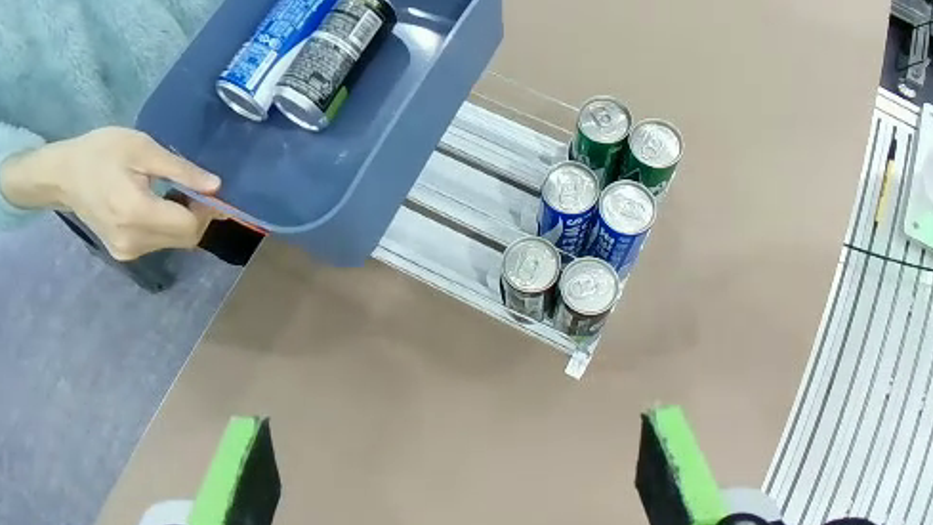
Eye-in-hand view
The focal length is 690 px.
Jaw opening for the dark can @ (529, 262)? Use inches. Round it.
Somewhere near 2 inches.
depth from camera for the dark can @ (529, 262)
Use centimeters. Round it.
Looks like 59 centimeters.
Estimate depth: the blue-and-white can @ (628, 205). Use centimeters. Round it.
Depth: 59 centimeters.
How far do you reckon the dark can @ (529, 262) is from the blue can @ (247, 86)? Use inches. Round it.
11 inches
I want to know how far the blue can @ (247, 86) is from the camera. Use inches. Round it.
Somewhere near 21 inches.
